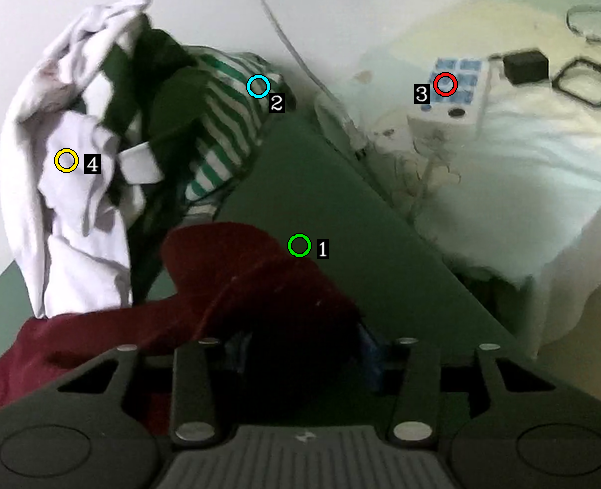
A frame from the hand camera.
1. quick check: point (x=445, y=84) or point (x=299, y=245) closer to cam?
Point (x=299, y=245).
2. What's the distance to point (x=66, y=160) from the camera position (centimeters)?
22.6cm.
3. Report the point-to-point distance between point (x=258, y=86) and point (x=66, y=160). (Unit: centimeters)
21.7cm.
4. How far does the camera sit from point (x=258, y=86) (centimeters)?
36.7cm.
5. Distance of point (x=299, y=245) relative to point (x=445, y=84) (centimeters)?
35.2cm.
